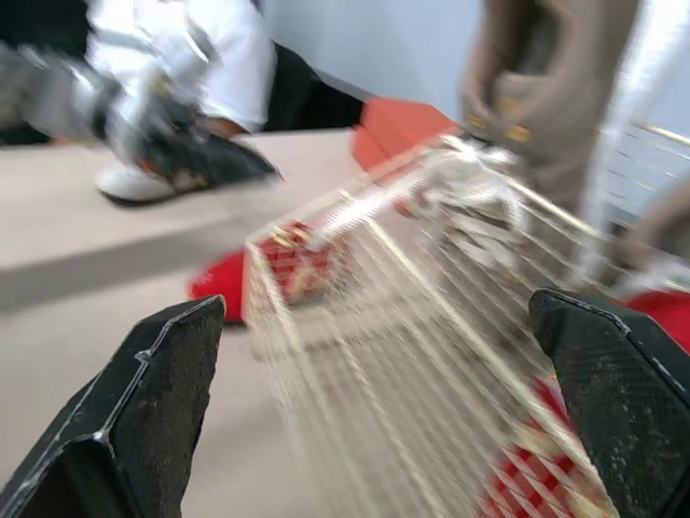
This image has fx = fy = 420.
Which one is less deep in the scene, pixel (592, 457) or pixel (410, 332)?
Pixel (592, 457), I think.
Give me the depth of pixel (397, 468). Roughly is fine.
Approximately 27 centimetres.
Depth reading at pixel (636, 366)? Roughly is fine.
About 7 centimetres.
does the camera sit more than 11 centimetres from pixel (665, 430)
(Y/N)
N
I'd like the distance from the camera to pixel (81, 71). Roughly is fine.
I'd estimate 31 centimetres.
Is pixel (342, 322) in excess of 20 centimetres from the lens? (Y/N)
Y
